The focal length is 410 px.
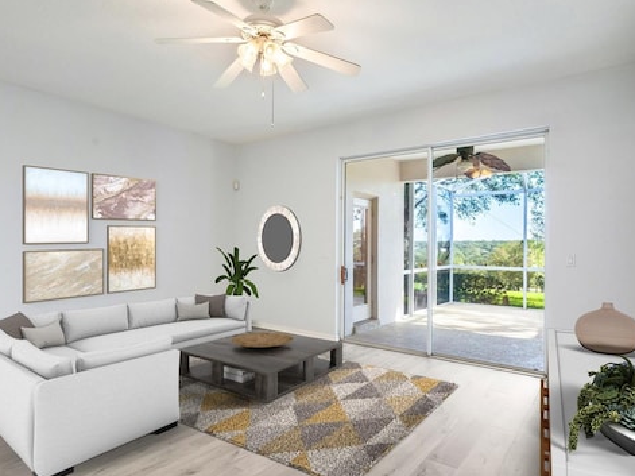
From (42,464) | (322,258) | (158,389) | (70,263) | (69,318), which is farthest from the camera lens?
(322,258)

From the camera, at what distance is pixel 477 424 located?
284cm

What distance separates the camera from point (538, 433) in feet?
8.78

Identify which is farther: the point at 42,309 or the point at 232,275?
the point at 232,275

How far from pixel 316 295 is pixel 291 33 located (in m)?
3.74

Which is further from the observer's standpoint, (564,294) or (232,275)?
(232,275)

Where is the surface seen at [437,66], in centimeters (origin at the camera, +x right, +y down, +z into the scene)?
(107, -151, 360)

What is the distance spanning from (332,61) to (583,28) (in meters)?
1.86

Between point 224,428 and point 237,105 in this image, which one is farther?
point 237,105

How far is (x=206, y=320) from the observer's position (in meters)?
4.68

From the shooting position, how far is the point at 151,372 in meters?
2.59

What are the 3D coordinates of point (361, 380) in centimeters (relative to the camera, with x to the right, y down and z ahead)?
(41, 132, 370)

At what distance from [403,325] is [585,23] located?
12.7ft

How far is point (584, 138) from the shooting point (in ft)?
12.0

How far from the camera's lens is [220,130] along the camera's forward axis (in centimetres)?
583

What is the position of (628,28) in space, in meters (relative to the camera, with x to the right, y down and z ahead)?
(2.26, -1.51, 2.91)

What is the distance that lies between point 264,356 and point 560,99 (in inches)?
142

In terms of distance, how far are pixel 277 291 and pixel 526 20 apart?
177 inches

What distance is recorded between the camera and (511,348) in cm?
447

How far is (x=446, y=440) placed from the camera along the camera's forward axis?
2.62 metres

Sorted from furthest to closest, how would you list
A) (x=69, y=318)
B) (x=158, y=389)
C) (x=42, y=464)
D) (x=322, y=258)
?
(x=322, y=258) > (x=69, y=318) > (x=158, y=389) > (x=42, y=464)

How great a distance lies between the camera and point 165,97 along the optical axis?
14.9ft

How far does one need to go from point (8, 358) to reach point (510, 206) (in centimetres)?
451
